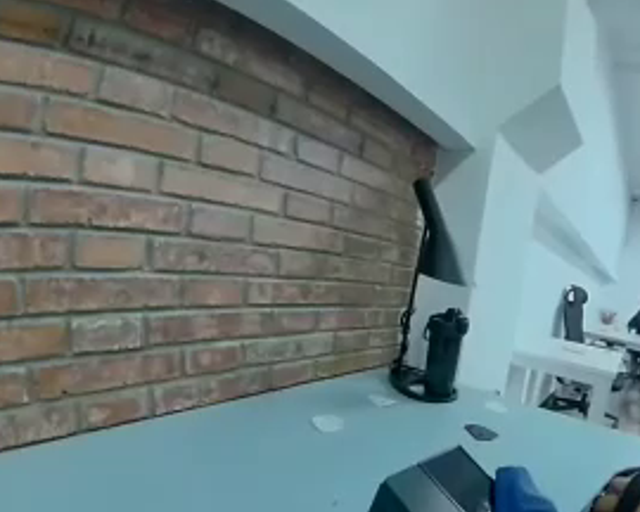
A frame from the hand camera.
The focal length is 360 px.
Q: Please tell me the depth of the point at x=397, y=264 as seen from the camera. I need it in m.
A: 1.022 meters
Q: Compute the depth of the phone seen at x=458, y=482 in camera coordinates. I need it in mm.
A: 289 millimeters
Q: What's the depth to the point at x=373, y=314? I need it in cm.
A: 97.0 centimeters
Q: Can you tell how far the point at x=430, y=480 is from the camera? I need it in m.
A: 0.289 meters
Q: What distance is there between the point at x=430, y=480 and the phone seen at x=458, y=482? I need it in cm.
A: 3.3 centimeters
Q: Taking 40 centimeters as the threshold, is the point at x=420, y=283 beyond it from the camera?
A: yes
